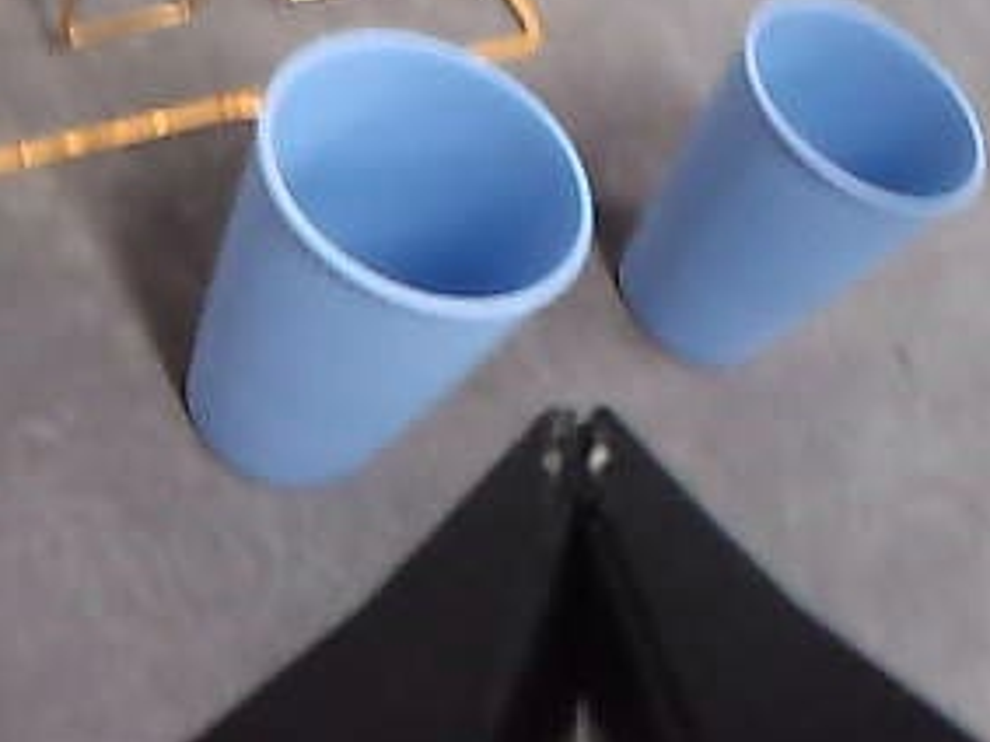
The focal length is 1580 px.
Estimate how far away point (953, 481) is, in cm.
53.6
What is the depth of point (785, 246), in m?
0.471
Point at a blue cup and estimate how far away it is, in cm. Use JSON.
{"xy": [823, 173], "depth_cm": 44.9}
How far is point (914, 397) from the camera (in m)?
0.555
